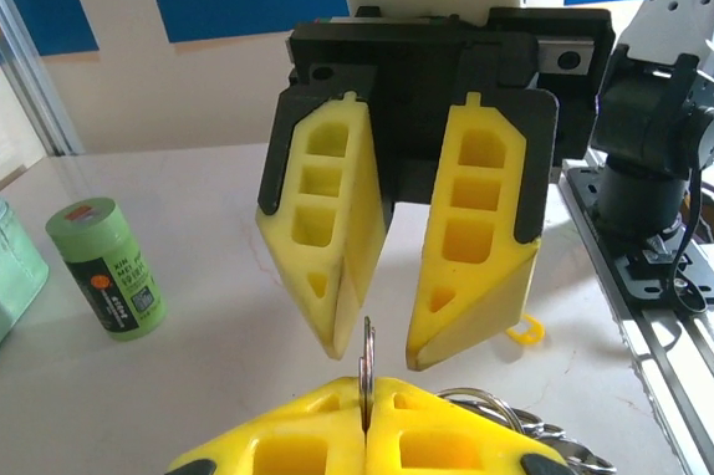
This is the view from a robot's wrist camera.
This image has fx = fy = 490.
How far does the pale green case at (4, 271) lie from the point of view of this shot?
0.411 meters
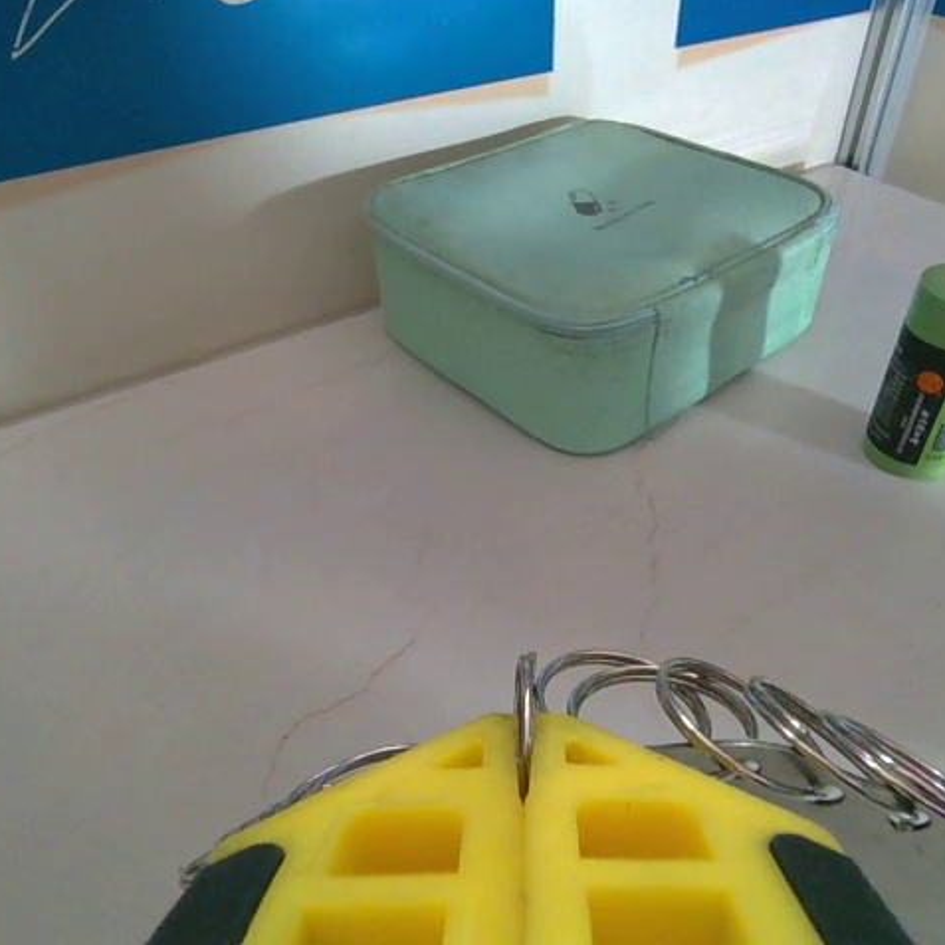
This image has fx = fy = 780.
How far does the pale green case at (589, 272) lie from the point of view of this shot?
0.430 meters
